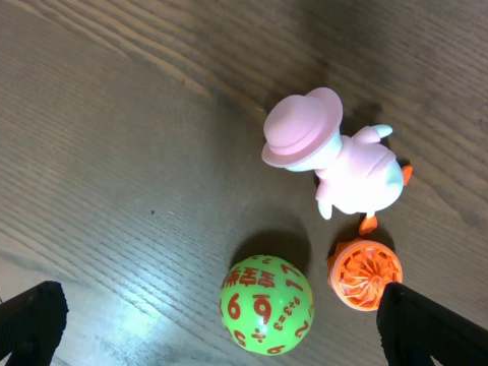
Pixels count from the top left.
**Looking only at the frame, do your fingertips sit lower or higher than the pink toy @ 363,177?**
lower

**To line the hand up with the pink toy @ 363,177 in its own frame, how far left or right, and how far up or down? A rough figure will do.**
10 cm to the right, then 2 cm down

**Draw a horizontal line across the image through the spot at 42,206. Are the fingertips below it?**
yes

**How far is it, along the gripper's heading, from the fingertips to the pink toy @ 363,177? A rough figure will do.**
13 cm

